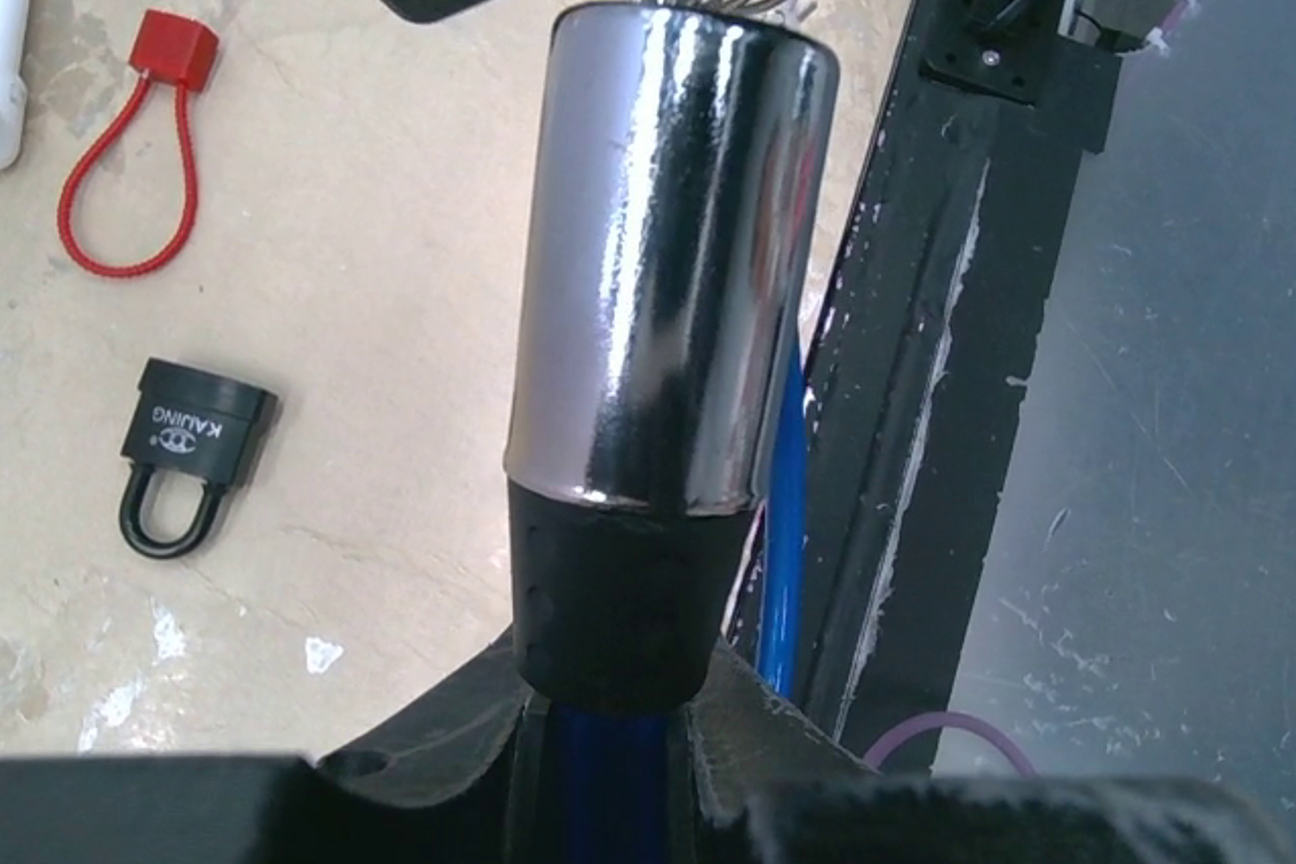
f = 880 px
Prompt: What's your best estimate of how long the small black padlock is (cm)? Format: JSON
Response: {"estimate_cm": 8.7}

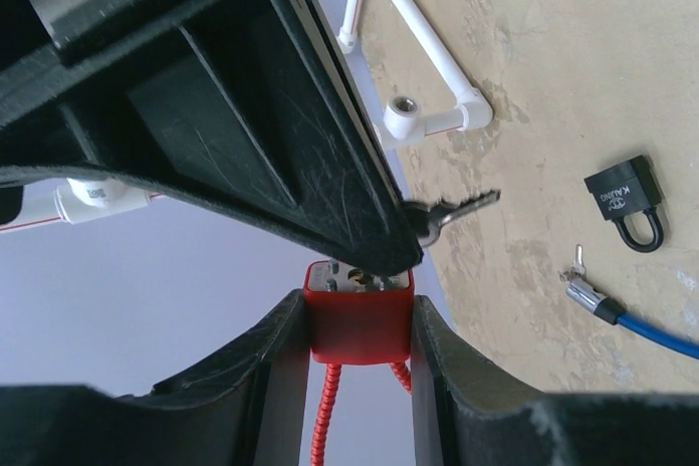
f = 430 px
Prompt: What's your best estimate of how long the padlock is (cm)? Format: JSON
Response: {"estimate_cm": 8.8}

